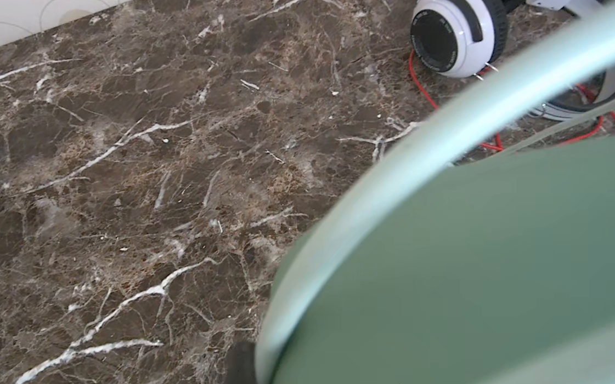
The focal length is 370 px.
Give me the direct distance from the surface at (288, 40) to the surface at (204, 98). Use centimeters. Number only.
12.9
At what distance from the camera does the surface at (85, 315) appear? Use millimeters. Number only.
357
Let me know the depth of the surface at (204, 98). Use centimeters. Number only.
43.0
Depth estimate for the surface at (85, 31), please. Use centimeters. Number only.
45.4
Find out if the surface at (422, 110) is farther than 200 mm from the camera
yes
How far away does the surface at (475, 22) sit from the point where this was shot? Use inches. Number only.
14.2
